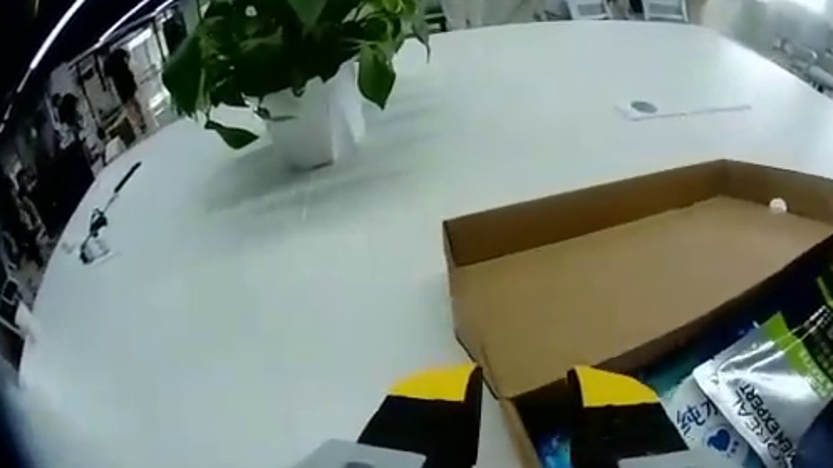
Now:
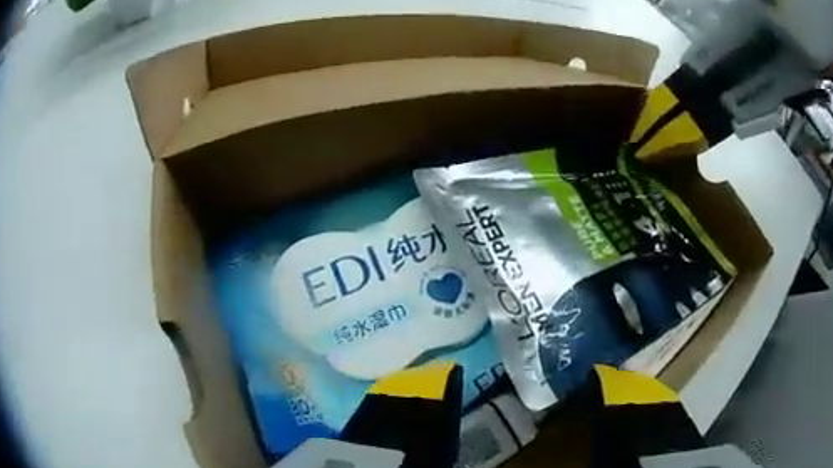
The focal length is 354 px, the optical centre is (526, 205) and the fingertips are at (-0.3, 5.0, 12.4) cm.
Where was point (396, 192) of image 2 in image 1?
[674, 375]
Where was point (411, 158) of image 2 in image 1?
[682, 347]
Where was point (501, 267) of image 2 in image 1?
[765, 426]
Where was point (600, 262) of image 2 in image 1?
[825, 398]
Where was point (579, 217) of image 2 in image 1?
[807, 367]
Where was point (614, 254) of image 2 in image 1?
[832, 387]
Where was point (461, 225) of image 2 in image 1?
[734, 404]
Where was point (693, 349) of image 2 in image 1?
out of view
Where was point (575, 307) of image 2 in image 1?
[812, 440]
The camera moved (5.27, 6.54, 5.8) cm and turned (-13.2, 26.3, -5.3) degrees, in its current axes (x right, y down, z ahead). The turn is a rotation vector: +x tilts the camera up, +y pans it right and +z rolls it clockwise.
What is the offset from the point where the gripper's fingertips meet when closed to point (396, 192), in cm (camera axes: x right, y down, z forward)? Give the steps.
Same point in image 1: (674, 375)
Lens distortion: too large to triangulate
Estimated depth ≈ 16.6 cm
Right of the camera ≈ -6.4 cm
Down from the camera ≈ -0.7 cm
Offset = (right, down, depth) - fingertips = (-6.4, -0.7, 16.6) - (-0.3, 5.0, 12.4) = (-6.1, -5.7, 4.2) cm
Would closing now pinch that exact spot? no
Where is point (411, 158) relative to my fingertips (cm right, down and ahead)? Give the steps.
Same point in image 1: (682, 347)
Lens distortion: too large to triangulate
Estimated depth ≈ 16.8 cm
Right of the camera ≈ -5.7 cm
Down from the camera ≈ -2.3 cm
Offset = (right, down, depth) - fingertips = (-5.7, -2.3, 16.8) - (-0.3, 5.0, 12.4) = (-5.4, -7.3, 4.4) cm
Would closing now pinch that exact spot? no
